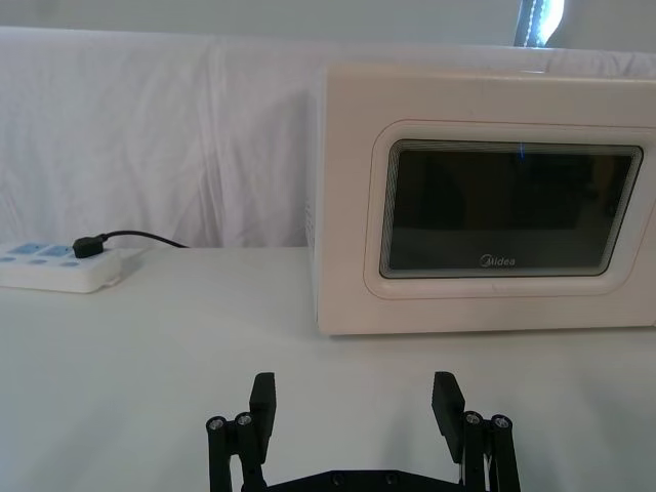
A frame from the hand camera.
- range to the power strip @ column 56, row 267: 0.473m.
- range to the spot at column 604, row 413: 0.326m.
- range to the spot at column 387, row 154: 0.337m.
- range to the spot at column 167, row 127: 0.621m.
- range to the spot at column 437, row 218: 0.372m.
